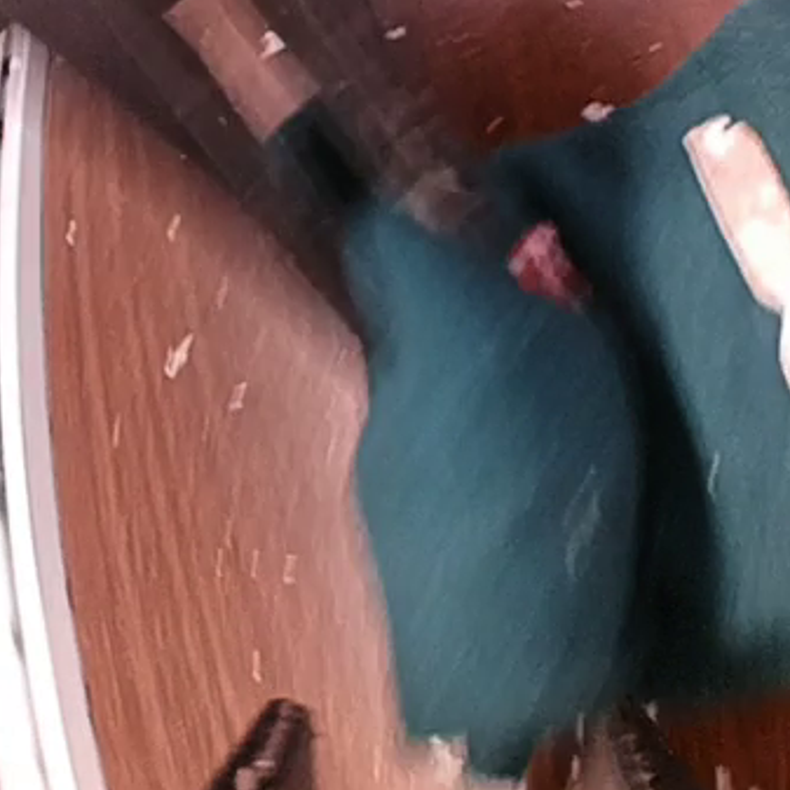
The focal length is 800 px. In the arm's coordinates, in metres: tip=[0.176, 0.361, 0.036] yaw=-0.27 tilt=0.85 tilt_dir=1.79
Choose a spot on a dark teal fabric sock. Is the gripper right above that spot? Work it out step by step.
Dark teal fabric sock: pixel (770, 561)
Spot straight below the gripper: (447, 737)
Gap right in the image ~ 0.039 m
Gap up in the image ~ 0.020 m
Image right, in the arm's axes = (cos(yaw), sin(yaw)) = (cos(-0.27), sin(-0.27)) = (0.964, -0.267)
Image up, in the arm's axes = (-sin(yaw), cos(yaw)) = (0.267, 0.964)
Move = gap right * image right + gap up * image up = 0.039 * (0.964, -0.267) + 0.020 * (0.267, 0.964) = (0.043, 0.009) m
New position = tip + move = (0.176, 0.361) + (0.043, 0.009) = (0.219, 0.370) m
Length of the move = sqrt(0.043**2 + 0.009**2) = 0.044 m
Lined up (within 0.02 m)? 0.044 >= 0.02, so no
